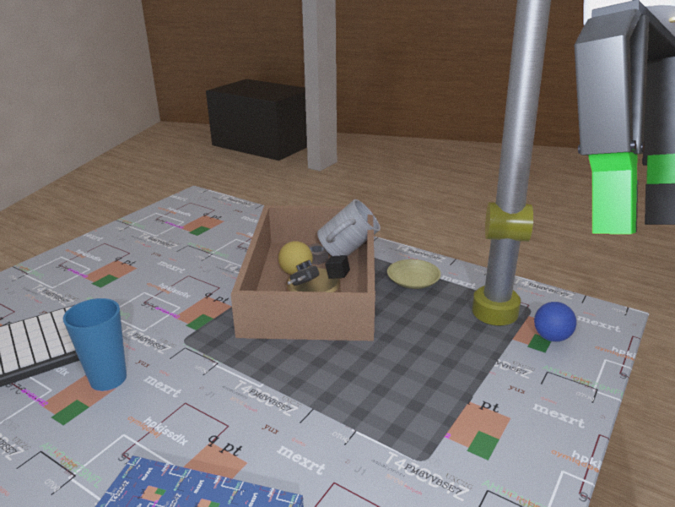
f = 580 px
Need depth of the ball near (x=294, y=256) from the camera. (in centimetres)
93.4
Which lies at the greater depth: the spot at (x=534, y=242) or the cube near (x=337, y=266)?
spot at (x=534, y=242)
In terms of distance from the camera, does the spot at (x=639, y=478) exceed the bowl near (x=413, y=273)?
yes
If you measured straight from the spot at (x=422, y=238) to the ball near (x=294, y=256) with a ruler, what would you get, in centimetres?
190.9
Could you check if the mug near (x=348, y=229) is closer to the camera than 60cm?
no
